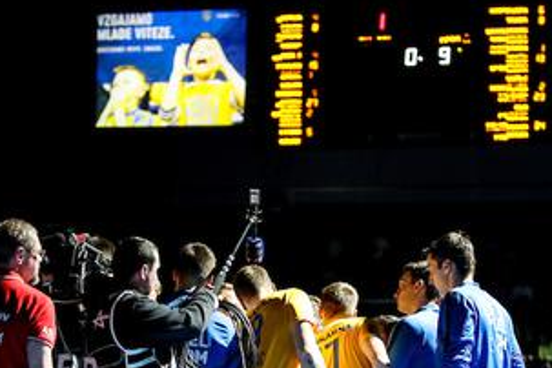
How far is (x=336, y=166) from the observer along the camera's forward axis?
26819 millimetres

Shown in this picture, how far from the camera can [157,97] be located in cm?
2071

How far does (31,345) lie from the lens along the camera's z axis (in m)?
7.96

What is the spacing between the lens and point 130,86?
20.7 m

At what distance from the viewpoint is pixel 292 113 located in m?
19.0

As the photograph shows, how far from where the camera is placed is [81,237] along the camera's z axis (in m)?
9.22

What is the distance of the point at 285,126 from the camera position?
1904 cm

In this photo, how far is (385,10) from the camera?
1874cm

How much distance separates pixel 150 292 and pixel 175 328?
421 millimetres

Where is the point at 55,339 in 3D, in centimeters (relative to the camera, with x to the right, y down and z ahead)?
(-107, 76, 839)

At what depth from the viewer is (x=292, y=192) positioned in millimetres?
26482

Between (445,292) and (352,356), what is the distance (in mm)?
662

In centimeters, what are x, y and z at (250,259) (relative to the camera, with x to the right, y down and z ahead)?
(-15, 44, 995)

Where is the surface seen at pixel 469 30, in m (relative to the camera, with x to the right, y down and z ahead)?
(2.06, -1.64, 18.45)
